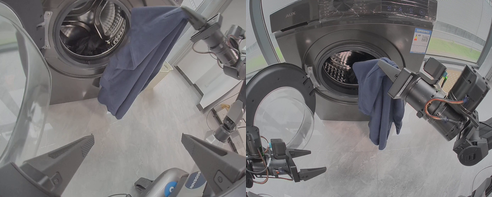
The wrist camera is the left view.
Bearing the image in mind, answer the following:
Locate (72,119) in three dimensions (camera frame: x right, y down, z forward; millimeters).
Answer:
(-320, 132, 550)

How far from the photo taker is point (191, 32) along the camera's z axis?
118.5 centimetres

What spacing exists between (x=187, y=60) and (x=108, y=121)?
99.61 inches

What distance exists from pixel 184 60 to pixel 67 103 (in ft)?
8.913

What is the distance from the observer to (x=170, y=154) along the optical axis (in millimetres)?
678

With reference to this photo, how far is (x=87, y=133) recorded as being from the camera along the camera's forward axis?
544mm

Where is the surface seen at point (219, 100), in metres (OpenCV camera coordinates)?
(1.680, 0.080, 1.087)

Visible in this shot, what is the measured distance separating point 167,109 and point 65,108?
1.017 metres

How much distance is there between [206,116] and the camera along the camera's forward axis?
145.3 centimetres

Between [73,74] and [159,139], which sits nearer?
[73,74]

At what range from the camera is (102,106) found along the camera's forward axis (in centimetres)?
69.5

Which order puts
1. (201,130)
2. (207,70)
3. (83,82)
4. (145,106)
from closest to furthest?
(83,82), (145,106), (201,130), (207,70)

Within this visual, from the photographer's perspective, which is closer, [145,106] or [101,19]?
[101,19]

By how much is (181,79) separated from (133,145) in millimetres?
2008

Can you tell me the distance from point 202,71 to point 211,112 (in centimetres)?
110.4

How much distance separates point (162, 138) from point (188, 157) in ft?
1.325

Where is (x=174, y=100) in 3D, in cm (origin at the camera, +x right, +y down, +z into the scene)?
(72.4, 4.0, 119.4)

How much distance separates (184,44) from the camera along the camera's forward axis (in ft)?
4.554

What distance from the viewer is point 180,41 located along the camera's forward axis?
4.595 ft

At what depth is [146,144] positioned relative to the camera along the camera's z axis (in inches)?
25.95

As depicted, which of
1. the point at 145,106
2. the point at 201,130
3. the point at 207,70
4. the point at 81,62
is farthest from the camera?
the point at 207,70

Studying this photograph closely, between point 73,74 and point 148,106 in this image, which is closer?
point 73,74

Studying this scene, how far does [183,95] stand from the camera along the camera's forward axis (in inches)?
57.66
